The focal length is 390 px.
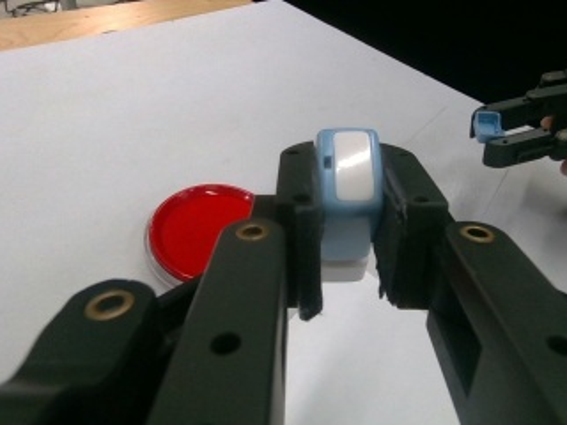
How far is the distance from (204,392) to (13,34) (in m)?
0.459

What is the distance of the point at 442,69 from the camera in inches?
26.83

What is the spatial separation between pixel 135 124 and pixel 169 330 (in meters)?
0.262

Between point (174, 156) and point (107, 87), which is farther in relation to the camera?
point (107, 87)

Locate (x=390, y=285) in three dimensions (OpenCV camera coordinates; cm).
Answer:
(2.5, 1.7, 8.8)

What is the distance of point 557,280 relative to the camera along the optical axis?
270mm

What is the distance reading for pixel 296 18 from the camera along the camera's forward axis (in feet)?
1.723

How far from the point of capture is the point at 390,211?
0.088 m

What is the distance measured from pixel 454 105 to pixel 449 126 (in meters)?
0.059

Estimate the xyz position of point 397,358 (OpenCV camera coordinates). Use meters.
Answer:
(0.063, 0.080, 0.205)

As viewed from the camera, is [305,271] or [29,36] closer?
[305,271]

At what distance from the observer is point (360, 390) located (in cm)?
18.9

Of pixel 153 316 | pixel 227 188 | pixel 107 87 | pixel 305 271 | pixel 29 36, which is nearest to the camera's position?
pixel 153 316

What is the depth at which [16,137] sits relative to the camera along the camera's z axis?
267 millimetres

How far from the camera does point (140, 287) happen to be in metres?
0.065

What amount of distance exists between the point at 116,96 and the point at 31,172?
0.100m

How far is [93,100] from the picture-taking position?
1.022 feet

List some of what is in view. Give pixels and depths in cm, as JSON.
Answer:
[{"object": "round red dish", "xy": [197, 227], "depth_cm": 22.7}, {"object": "cap", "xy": [484, 121], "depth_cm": 25.9}]
